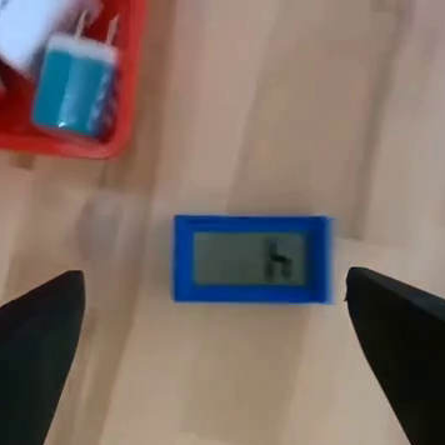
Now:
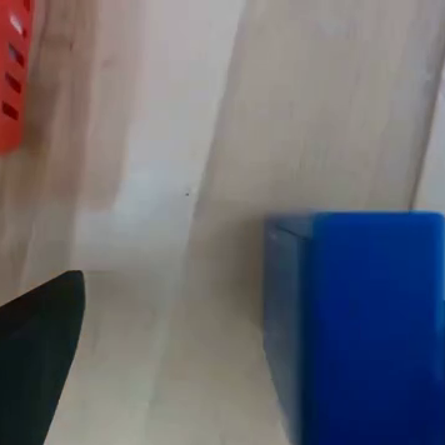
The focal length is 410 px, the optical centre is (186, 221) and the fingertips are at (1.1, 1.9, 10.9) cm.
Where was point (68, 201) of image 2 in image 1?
[148, 189]
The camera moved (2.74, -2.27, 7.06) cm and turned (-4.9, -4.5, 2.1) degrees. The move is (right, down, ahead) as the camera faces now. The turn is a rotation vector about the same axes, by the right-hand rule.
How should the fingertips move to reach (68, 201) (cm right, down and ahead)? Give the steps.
In image 1: (148, 189)
Lens distortion: small
Without the rotation = (148, 189) rotated by (4.9, 4.5, -2.1) degrees = (178, 154)
Parallax in x = 178 - 68 = 110 px
Pixels from centre = 178 - 186 = -8 px
Depth = (focal length × move right - pixels from centre × move ahead) / parallax = (410 × 2.74 - (-8) × 7.06) / 110 = (1123.4 - (-56.48)) / 110 = 1179.88 / 110 = 10.7 cm
Right of the camera = (x - centre x) × depth / focal length = (68 - 186) × 10.7 / 410 = -3.1 cm
Down from the camera = (y - centre y) × depth / focal length = (201 - 221) × 10.7 / 410 = -0.5 cm
From the fingertips = (right, down, depth) - fingertips = (-3.1, -0.5, 10.7) - (1.1, 1.9, 10.9) = (-4.2, -2.4, -0.2) cm
Would closing now pinch that exact spot? no
